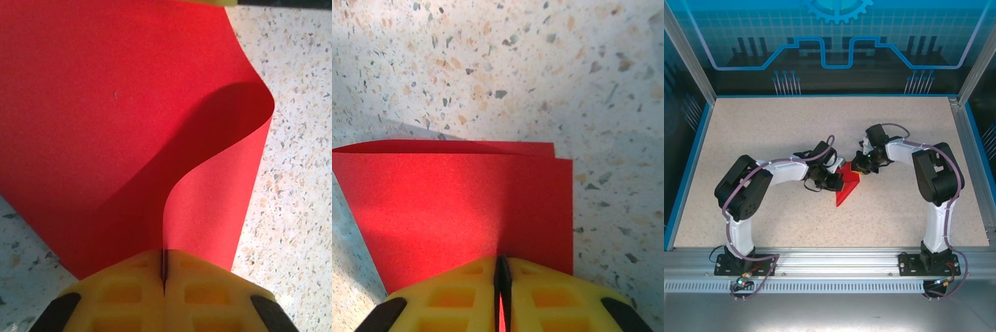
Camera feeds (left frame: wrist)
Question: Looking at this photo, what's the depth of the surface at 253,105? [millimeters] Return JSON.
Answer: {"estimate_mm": 112}

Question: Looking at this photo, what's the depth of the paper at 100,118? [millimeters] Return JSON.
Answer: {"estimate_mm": 82}

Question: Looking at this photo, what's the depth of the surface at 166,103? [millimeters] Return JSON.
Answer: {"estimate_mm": 94}

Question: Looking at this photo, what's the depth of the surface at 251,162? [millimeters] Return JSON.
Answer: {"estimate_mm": 118}

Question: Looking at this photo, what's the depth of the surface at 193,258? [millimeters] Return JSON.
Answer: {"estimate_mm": 81}

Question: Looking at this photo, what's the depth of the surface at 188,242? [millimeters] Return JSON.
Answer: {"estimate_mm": 105}

